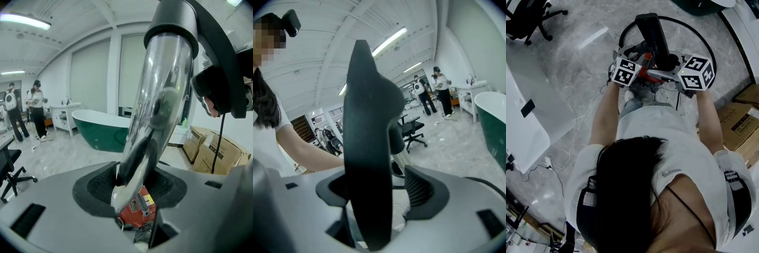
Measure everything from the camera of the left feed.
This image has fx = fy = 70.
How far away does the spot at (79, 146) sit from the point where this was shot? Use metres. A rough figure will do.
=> about 1.34 m
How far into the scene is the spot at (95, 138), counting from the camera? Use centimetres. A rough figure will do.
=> about 113 cm
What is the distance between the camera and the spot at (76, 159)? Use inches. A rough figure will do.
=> about 40 in
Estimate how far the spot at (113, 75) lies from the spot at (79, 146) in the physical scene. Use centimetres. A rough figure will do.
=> about 159 cm
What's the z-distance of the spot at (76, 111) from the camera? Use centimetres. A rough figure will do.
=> about 129 cm
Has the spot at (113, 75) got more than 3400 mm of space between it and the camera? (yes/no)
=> no
